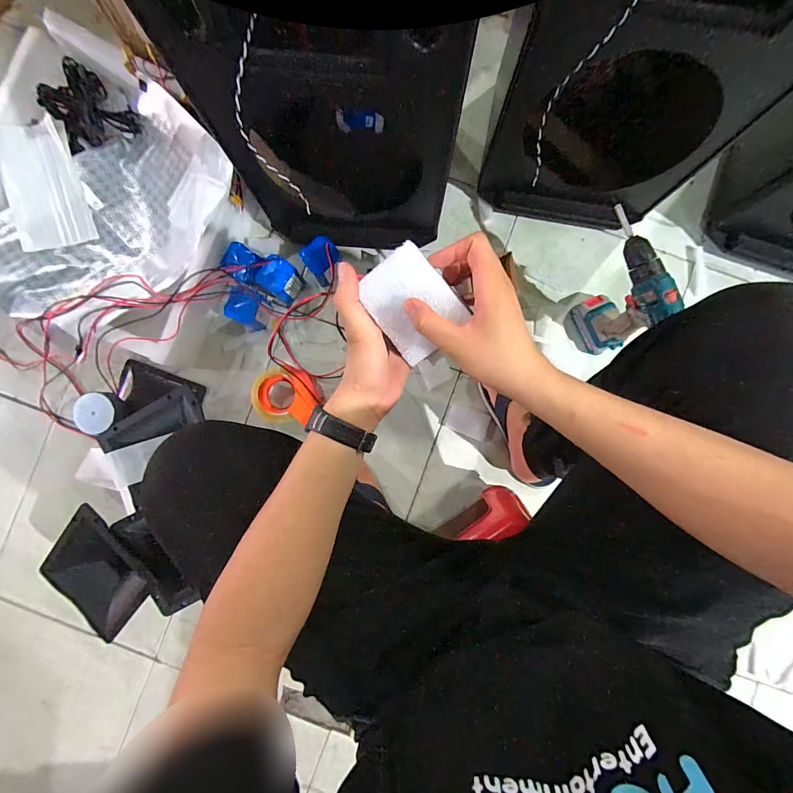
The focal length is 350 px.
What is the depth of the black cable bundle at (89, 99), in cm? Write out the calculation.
Edges: (62, 59), (141, 132)
True span ≈ 22.9 cm
Span in the image = √((141 − 62)² + (132 − 59)²) = 108 px
Distance = focal length × true span ÷ span in the image = 350 × 22.9 ÷ 108 = 74.2 cm
